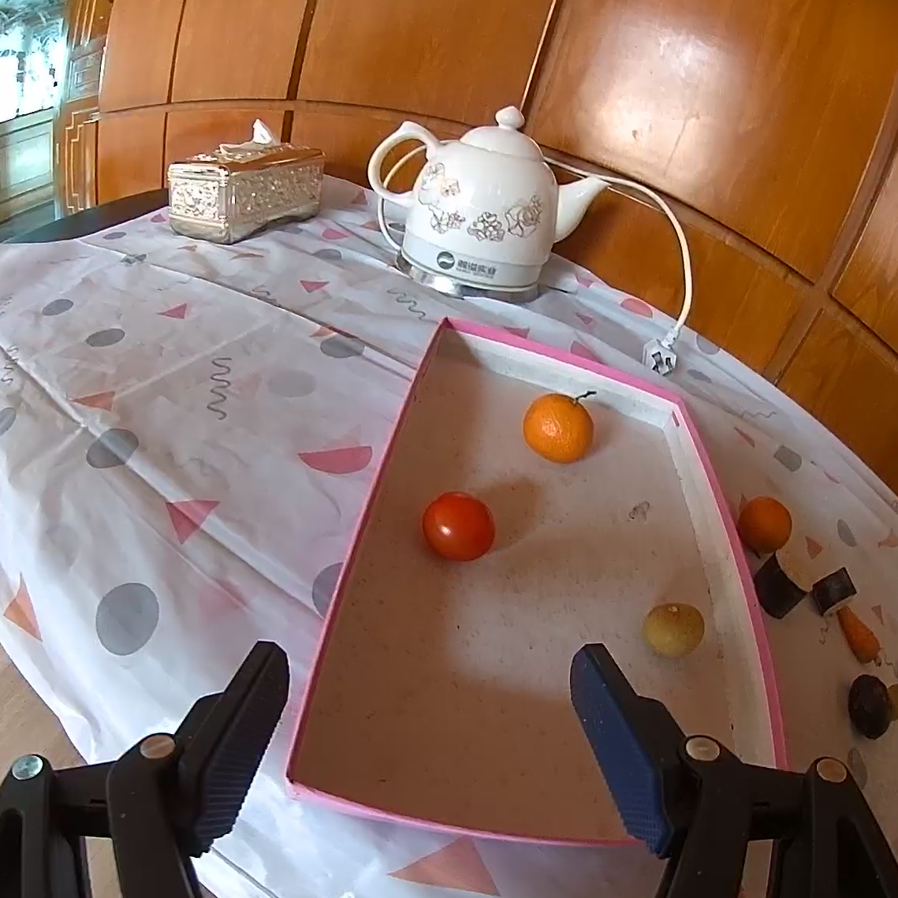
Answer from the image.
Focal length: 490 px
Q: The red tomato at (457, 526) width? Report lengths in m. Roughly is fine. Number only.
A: 0.03
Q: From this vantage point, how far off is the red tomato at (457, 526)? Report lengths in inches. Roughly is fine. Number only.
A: 8
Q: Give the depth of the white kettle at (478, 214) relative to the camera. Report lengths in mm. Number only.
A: 362
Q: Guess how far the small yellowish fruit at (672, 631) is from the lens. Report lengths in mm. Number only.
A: 183
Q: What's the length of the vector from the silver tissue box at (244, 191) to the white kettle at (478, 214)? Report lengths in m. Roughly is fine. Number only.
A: 0.26
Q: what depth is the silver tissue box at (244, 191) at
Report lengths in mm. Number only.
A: 406
